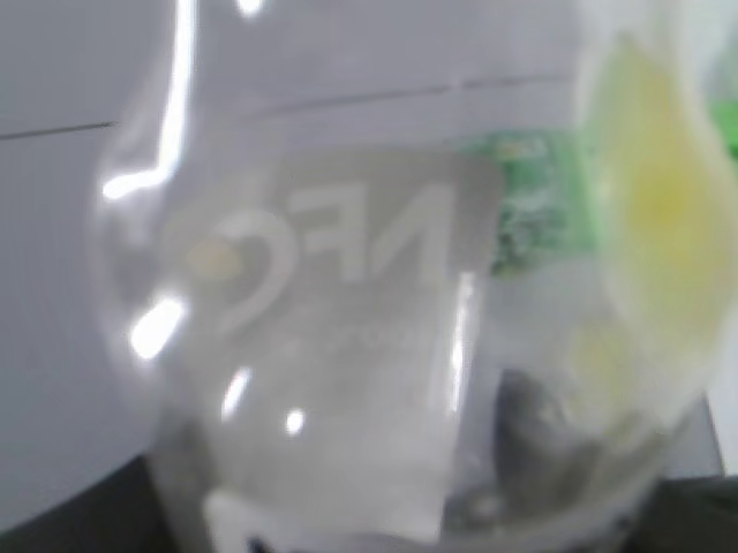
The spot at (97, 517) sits 0.07m from the camera.
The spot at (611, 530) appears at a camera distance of 0.07m.
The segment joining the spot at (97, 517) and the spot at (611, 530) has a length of 0.06m.
